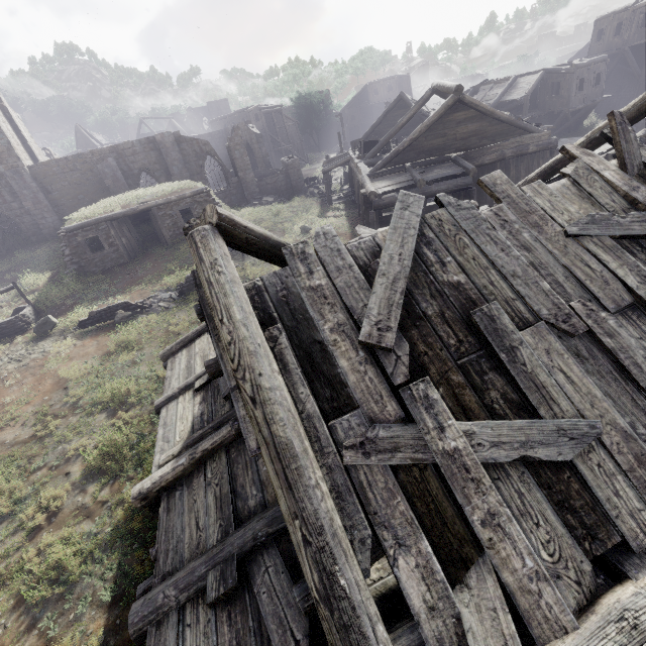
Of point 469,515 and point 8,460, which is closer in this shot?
point 469,515

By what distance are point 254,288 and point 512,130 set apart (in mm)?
17536

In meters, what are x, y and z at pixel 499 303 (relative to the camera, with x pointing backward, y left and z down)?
(-3.90, -2.13, -0.24)

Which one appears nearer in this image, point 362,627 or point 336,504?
point 362,627

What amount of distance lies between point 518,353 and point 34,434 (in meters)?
14.1

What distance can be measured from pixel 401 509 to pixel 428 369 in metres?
1.40

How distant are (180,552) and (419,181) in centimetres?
1531

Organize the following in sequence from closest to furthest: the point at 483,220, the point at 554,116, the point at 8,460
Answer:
the point at 483,220, the point at 8,460, the point at 554,116

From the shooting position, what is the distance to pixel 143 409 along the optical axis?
11.3 metres

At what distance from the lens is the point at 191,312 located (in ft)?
50.6

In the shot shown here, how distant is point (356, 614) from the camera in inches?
97.2

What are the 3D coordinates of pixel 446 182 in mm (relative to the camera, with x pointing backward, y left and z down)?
(-14680, -5620, -6399)

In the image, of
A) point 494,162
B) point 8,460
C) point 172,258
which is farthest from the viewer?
point 172,258

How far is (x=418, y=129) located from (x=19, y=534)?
20.1 m

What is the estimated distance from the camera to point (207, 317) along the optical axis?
12.5ft

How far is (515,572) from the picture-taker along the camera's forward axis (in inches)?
108

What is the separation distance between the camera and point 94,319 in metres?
15.5

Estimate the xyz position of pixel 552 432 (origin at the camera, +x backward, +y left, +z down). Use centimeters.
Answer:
(-317, -226, 108)

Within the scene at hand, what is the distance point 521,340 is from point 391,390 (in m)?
1.56

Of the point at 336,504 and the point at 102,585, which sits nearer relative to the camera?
the point at 336,504

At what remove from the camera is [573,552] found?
2.80 m

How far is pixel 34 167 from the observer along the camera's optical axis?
72.9 feet

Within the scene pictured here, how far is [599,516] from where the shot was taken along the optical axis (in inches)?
116
